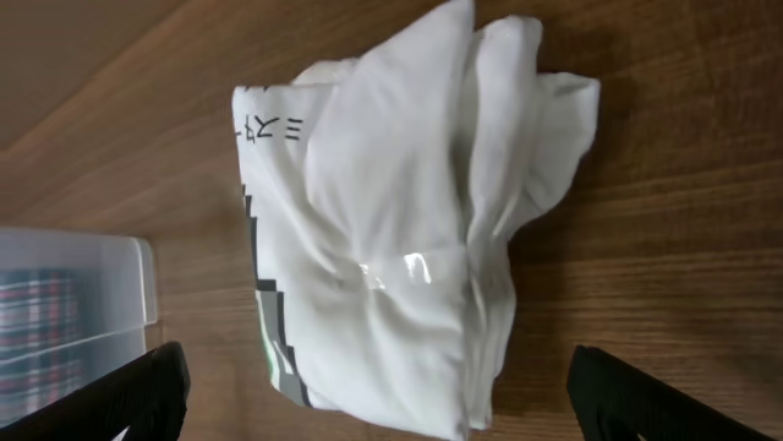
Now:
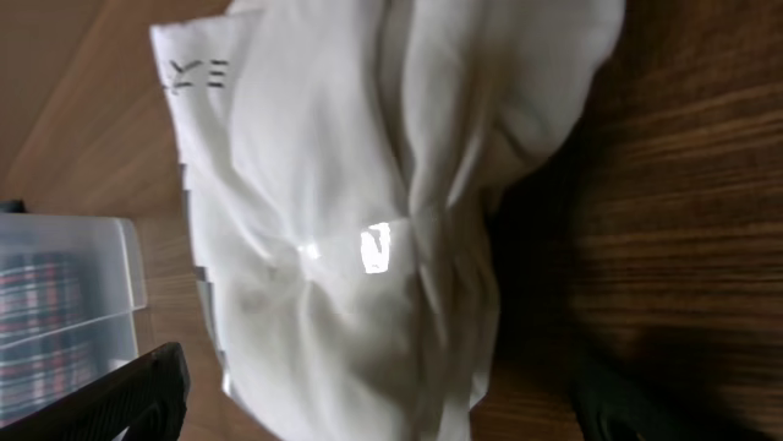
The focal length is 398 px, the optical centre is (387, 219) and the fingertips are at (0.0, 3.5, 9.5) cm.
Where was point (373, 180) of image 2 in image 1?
[444, 219]
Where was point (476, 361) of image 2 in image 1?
[499, 347]
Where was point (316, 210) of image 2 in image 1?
[392, 237]
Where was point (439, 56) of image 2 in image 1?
[495, 148]
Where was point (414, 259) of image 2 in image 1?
[467, 273]
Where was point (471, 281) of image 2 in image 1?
[500, 290]
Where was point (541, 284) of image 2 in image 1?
[539, 294]
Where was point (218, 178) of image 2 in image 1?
[294, 209]
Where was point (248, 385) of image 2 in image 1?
[320, 370]
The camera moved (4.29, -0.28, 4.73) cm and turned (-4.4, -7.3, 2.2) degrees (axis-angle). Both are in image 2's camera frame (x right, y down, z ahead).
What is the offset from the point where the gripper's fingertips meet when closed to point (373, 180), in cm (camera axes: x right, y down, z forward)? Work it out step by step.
Match in image 1: (444, 219)
Lens distortion: small
Corrected for the turn = (444, 219) rotated by (4.4, 7.3, -2.2) degrees = (497, 185)
Parallax in x = 497 - 373 = 124 px
Pixels from centre = 497 - 387 = 110 px
Depth = (focal length * move right - pixels from centre * move ahead) / parallax = (398 * 4.29 - 110 * 4.73) / 124 = (1707.42 - 520.3) / 124 = 1187.12 / 124 = 9.6 cm
Right of the camera = (x - centre x) * depth / focal length = (373 - 387) * 9.6 / 398 = -0.3 cm
Down from the camera = (y - centre y) * depth / focal length = (180 - 219) * 9.6 / 398 = -0.9 cm
Offset = (right, down, depth) - fingertips = (-0.3, -0.9, 9.6) - (0.0, 3.5, 9.5) = (-0.3, -4.4, 0.1) cm
Is that point where the fingertips would close? no
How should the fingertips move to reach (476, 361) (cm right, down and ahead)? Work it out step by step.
Match in image 1: (499, 347)
Lens distortion: small
Corrected for the turn = (499, 347) rotated by (4.4, 7.3, -2.2) degrees = (557, 314)
Parallax in x = 557 - 476 = 81 px
Pixels from centre = 557 - 387 = 170 px
Depth = (focal length * move right - pixels from centre * move ahead) / parallax = (398 * 4.29 - 170 * 4.73) / 81 = (1707.42 - 804.1) / 81 = 903.32 / 81 = 11.2 cm
Right of the camera = (x - centre x) * depth / focal length = (476 - 387) * 11.2 / 398 = 2.5 cm
Down from the camera = (y - centre y) * depth / focal length = (361 - 219) * 11.2 / 398 = 4.0 cm
Offset = (right, down, depth) - fingertips = (2.5, 4.0, 11.2) - (0.0, 3.5, 9.5) = (2.5, 0.5, 1.7) cm
Is that point where the fingertips would close? maybe
